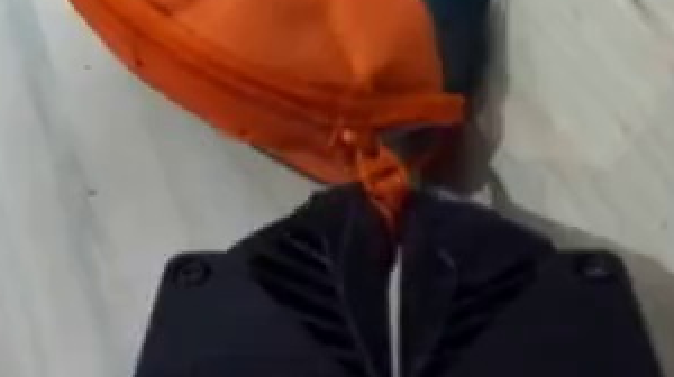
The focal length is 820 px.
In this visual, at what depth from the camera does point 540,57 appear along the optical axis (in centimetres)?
22.1

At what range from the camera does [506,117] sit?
0.742ft

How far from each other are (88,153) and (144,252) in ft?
0.211

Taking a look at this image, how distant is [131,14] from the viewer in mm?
196

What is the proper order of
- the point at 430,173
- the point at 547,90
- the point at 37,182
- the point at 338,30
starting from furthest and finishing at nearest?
the point at 37,182
the point at 430,173
the point at 547,90
the point at 338,30

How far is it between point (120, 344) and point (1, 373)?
9.6cm

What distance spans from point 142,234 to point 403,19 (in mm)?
173

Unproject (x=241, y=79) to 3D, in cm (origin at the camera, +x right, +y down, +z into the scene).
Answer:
(-2.2, -2.5, 18.9)

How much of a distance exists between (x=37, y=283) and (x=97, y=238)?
2.01 inches

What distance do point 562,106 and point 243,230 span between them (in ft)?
0.419

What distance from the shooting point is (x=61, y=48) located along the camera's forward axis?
0.396 meters

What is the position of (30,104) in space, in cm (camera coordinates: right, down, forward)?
(-14.9, -4.2, 40.9)

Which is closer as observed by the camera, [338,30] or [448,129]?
[338,30]

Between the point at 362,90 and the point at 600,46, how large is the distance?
64 mm

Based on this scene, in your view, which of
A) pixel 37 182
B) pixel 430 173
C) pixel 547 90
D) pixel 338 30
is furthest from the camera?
pixel 37 182

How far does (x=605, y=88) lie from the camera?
8.15 inches

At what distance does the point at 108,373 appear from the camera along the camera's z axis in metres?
0.340

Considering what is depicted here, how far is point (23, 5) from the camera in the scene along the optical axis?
1.404 ft

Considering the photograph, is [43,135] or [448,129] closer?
[448,129]

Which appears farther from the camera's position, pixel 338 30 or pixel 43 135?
pixel 43 135

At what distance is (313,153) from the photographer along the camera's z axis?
21.9 cm

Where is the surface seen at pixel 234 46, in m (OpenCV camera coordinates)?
(-0.023, -0.033, 0.189)

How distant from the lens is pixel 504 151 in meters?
0.225
